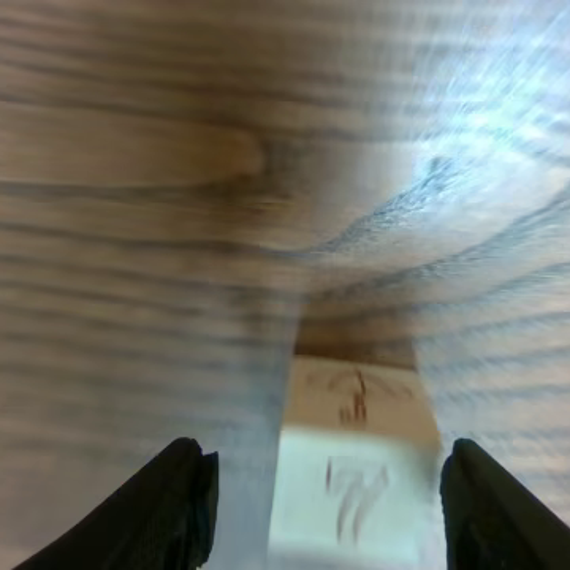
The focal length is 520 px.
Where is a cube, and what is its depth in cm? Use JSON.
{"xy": [361, 436], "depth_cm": 9.5}
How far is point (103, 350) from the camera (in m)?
0.125
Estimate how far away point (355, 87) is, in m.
0.104
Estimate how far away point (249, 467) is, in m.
0.134
